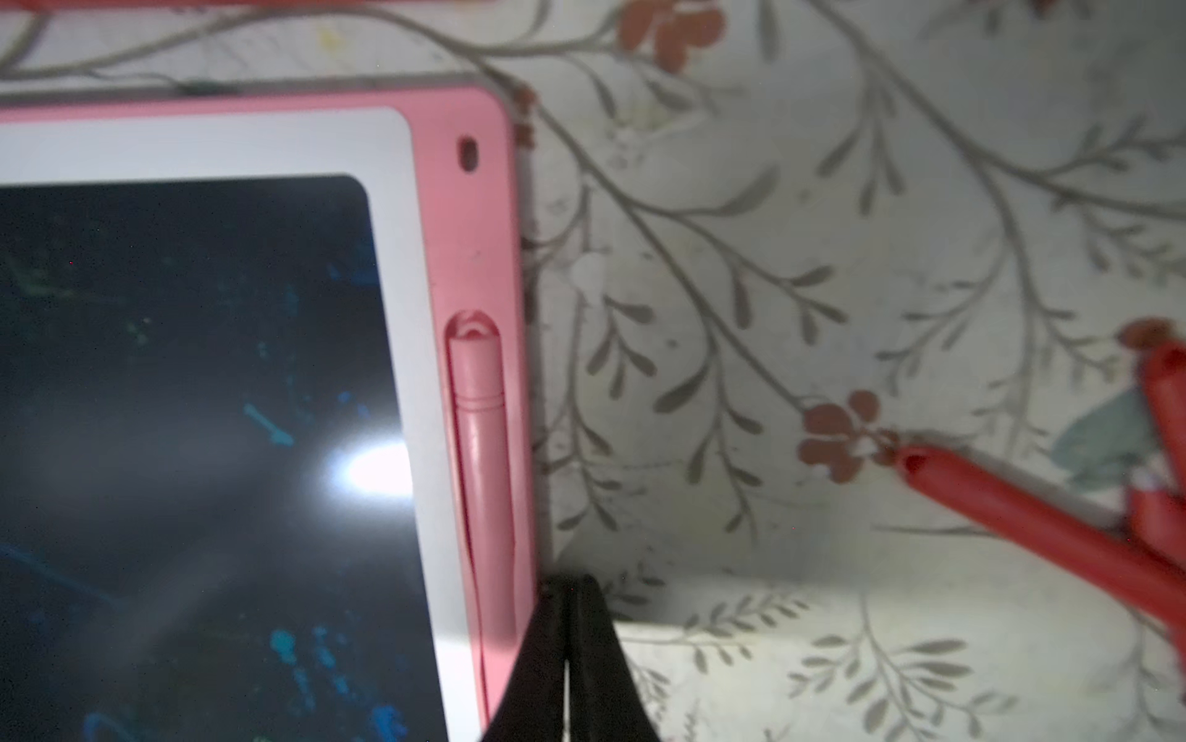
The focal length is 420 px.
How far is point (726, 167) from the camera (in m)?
0.067
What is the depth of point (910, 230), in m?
0.068
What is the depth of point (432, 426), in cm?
8.1
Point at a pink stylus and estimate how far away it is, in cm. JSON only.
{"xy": [485, 462], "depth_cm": 8.1}
